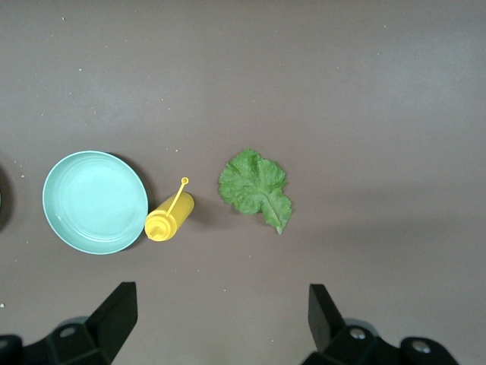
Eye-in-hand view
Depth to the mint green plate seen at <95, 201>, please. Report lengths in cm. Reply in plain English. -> In camera coordinates, the mint green plate seen at <95, 201> has a depth of 56 cm.
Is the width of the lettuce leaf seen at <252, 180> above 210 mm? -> no
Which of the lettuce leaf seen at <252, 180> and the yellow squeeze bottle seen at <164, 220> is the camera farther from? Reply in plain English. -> Of the lettuce leaf seen at <252, 180> and the yellow squeeze bottle seen at <164, 220>, the one farther from the camera is the lettuce leaf.
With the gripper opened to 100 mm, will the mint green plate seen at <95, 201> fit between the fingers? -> no
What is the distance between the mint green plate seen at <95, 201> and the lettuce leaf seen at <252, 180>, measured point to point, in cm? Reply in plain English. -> The mint green plate seen at <95, 201> and the lettuce leaf seen at <252, 180> are 31 cm apart.
